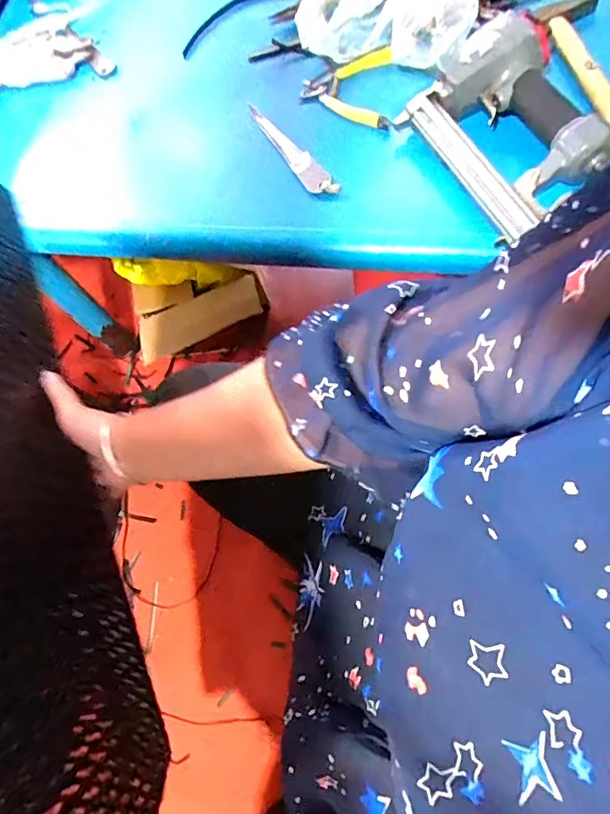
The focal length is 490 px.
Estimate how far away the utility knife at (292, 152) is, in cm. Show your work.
Edges: (249, 106), (337, 194)
Real size across the line of sight ≈ 14.8 cm
Size in the image = √((337 − 249)² + (194 − 106)²) = 124 px
Distance = focal length × real size / size in the image = 490 × 14.8 / 124 = 58.5 cm
